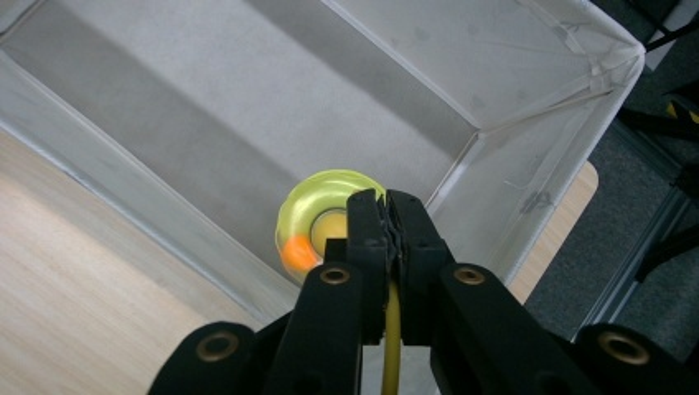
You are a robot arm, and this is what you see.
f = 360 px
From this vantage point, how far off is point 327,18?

39.8 cm.

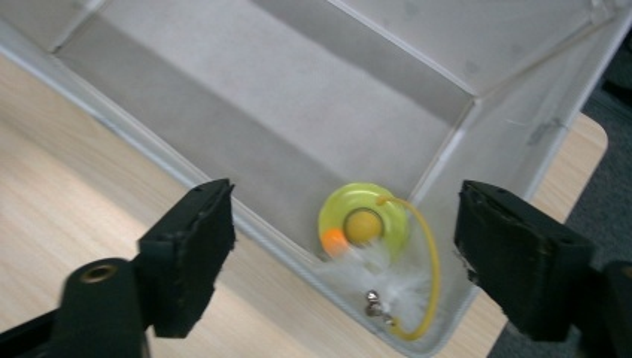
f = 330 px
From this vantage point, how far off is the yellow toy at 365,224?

33.2 cm.

